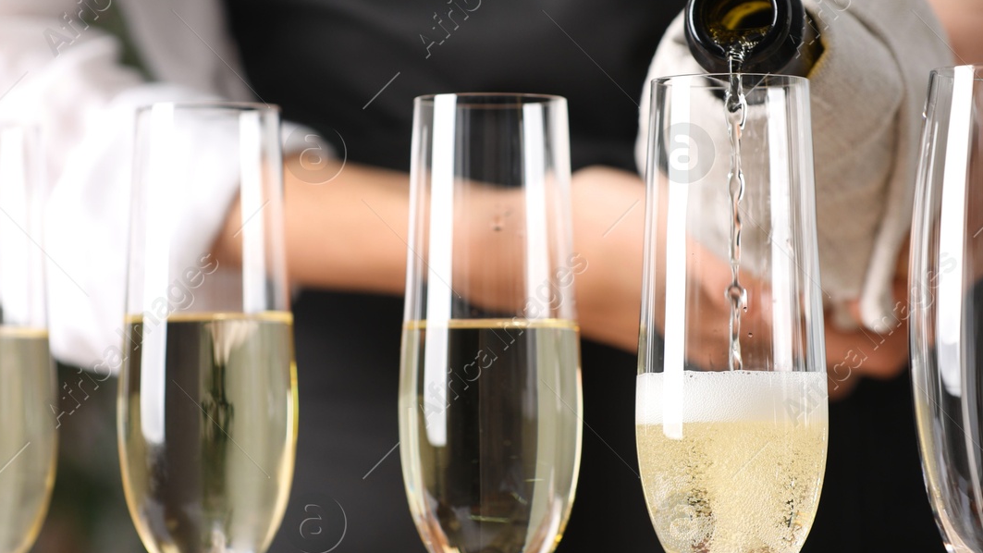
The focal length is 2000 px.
Question: How far does the camera sit from the champagne bottle?
Answer: 62.5 centimetres

Question: What's the depth to the point at <664, 449>?
Answer: 59.5 centimetres

Question: Estimate the camera's range to the white cloth napkin.
Answer: 64.9 centimetres

